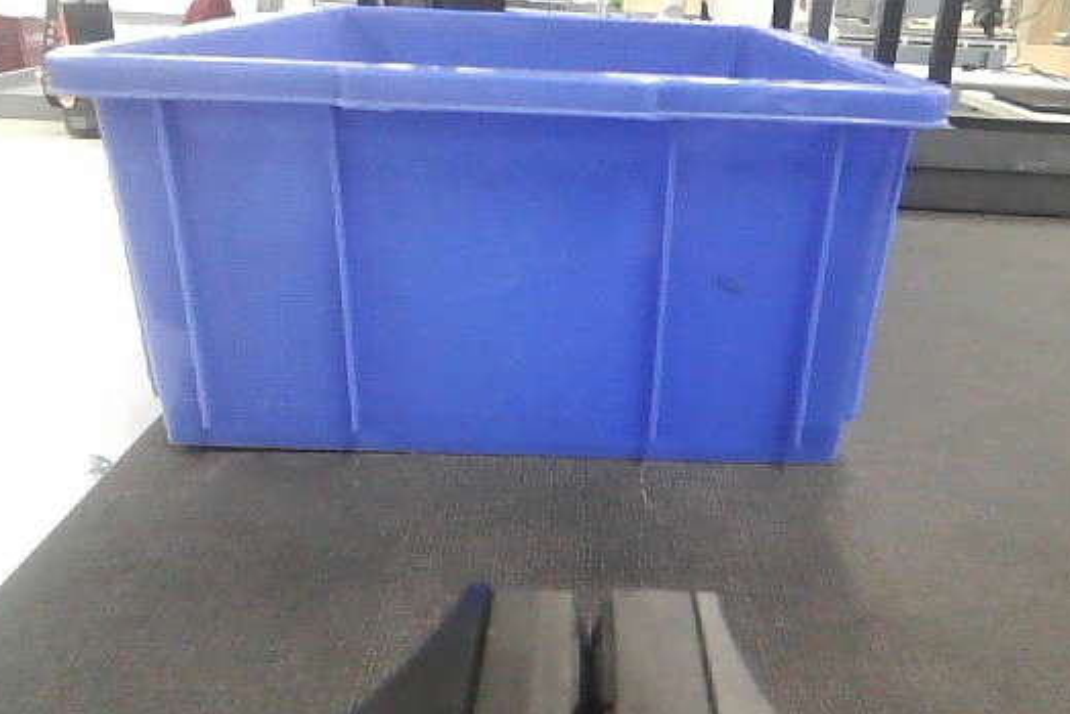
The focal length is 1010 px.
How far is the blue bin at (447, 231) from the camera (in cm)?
41.9
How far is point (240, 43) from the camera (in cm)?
53.4
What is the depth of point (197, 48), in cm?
47.5
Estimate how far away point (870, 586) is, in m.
0.385
